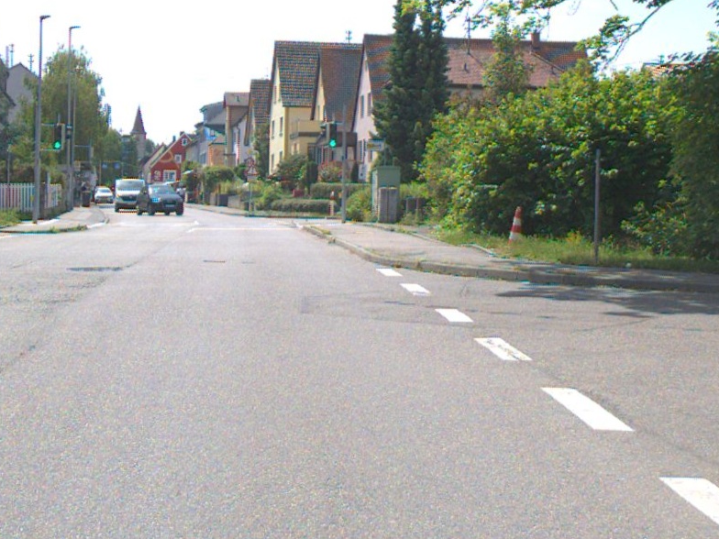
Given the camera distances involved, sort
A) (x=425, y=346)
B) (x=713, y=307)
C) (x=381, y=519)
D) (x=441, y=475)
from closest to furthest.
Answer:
1. (x=381, y=519)
2. (x=441, y=475)
3. (x=425, y=346)
4. (x=713, y=307)

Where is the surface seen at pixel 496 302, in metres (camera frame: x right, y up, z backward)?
(1.64, -0.37, -17.95)

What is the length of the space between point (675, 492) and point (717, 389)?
11.8ft

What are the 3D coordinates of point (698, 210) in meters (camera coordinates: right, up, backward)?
(5.46, 0.93, -24.21)

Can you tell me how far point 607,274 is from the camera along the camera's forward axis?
2046 cm

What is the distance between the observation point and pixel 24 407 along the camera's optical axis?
9.28m

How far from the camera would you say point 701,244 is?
876 inches

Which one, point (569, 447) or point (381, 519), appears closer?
point (381, 519)

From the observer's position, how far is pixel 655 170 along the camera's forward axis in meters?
28.5

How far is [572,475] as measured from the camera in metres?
7.75

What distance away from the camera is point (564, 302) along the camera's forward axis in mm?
17788

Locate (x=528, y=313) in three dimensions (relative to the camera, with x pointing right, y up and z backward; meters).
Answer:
(1.86, -0.45, -16.51)

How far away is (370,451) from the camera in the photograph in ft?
27.2

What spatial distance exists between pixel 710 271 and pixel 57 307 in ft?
33.0

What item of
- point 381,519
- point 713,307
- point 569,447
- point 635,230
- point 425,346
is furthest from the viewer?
point 635,230

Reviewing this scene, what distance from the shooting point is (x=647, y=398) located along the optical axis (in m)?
10.4

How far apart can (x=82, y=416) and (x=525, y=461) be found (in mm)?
2684

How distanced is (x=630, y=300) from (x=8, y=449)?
1150cm

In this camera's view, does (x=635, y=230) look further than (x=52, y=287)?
Yes

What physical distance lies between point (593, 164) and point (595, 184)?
37cm

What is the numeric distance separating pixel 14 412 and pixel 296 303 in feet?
26.3

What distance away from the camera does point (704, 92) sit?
20725mm
